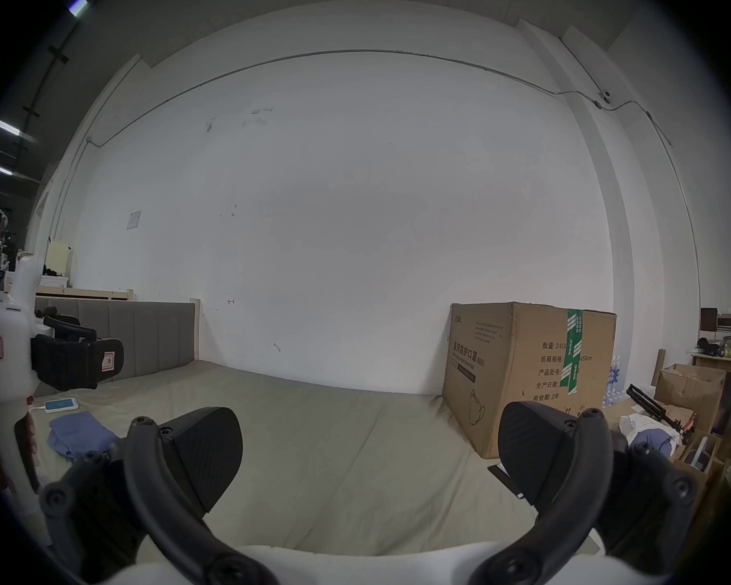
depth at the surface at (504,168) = 1.22m
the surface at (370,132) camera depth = 1.27m
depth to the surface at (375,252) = 1.22m
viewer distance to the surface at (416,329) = 1.18m
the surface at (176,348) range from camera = 1.01m
